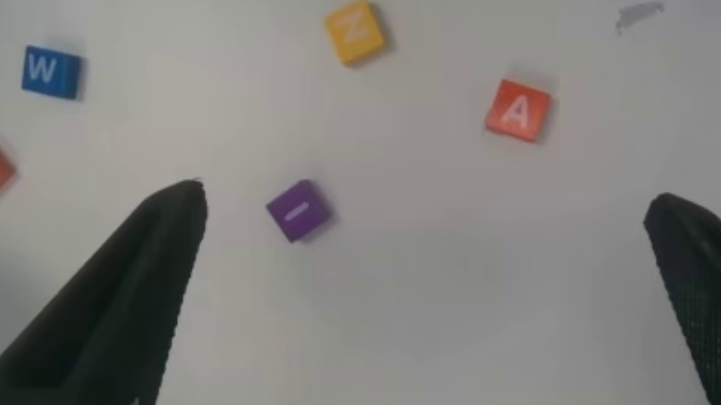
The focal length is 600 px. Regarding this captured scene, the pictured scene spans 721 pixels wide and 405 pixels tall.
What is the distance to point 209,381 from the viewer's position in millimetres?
417

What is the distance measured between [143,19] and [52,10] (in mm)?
66

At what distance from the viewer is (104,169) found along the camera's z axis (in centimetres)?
41.7

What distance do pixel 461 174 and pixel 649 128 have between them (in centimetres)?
11.5

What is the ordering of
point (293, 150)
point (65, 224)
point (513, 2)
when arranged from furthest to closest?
point (65, 224)
point (293, 150)
point (513, 2)

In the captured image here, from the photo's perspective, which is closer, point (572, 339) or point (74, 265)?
point (572, 339)

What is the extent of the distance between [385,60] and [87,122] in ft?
0.68

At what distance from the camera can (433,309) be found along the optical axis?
0.39 meters

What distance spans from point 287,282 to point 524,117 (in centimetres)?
18.4

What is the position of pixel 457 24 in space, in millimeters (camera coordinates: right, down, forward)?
(60, -108, 370)

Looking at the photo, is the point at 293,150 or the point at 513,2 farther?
the point at 293,150

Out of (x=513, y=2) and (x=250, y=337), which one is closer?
(x=513, y=2)

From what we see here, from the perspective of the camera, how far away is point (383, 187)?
38.6 centimetres

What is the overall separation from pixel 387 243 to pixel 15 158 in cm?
26.9

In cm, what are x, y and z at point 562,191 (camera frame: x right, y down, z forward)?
(12.5, -0.7, 36.8)

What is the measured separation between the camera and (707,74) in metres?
0.35

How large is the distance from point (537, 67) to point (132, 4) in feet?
0.87

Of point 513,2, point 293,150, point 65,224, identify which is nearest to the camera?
point 513,2

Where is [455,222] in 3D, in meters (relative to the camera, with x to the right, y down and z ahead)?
(0.061, 0.013, 0.380)

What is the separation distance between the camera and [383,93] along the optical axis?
381 millimetres

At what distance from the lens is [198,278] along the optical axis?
1.349 feet

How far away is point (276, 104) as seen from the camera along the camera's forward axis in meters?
0.39

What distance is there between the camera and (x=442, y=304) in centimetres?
38.6
